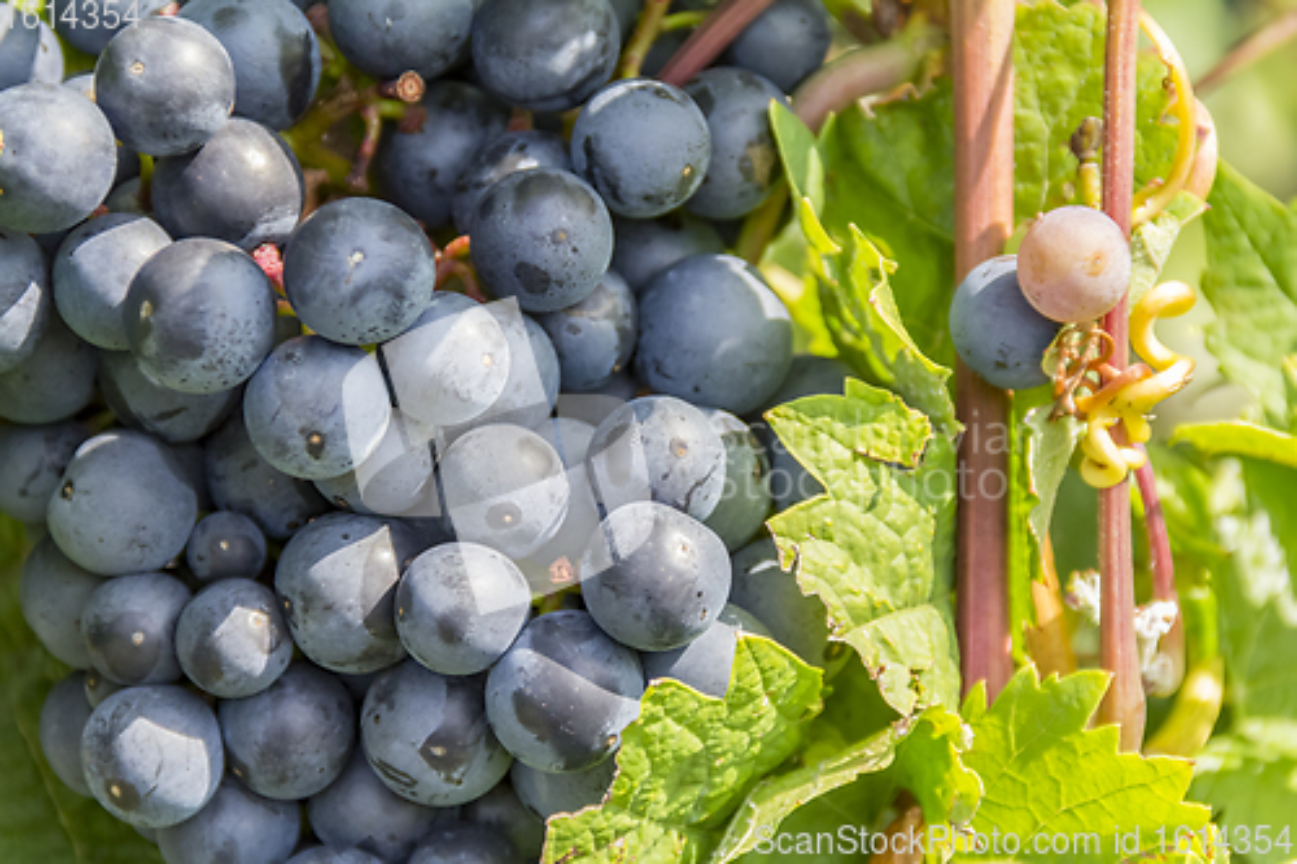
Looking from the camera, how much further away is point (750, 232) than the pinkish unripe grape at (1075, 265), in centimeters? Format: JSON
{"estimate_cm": 2.8}

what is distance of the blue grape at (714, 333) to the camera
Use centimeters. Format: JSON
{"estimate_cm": 15.0}

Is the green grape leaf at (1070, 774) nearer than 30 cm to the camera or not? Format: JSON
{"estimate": true}

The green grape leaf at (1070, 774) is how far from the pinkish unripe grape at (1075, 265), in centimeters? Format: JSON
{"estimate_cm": 4.8}

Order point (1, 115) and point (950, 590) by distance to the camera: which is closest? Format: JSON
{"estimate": "point (1, 115)"}

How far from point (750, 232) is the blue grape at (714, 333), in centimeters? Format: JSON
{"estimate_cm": 1.8}

